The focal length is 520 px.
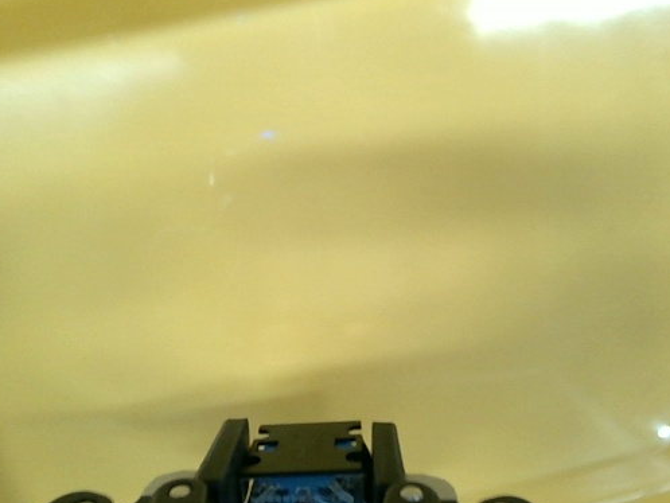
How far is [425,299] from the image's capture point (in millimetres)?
191

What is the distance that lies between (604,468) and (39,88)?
258mm

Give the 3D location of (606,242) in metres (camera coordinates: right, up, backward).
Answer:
(0.102, 0.003, -0.192)

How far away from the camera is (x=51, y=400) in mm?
188

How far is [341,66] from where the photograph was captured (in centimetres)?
16.8

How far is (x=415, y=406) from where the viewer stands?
20.1 centimetres

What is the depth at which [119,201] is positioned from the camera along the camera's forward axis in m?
0.173

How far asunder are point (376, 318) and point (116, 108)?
11.2 centimetres

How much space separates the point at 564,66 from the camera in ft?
0.573

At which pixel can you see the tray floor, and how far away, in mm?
(318, 209), 179 mm

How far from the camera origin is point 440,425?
0.204m

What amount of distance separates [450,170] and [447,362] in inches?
2.87

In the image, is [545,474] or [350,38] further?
[545,474]

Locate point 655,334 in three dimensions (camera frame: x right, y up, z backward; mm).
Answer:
(129, -33, -204)

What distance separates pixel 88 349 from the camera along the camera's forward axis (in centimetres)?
18.4

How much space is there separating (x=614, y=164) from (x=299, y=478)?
0.151 meters

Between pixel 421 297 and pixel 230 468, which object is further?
pixel 421 297

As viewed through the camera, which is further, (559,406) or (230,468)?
(559,406)
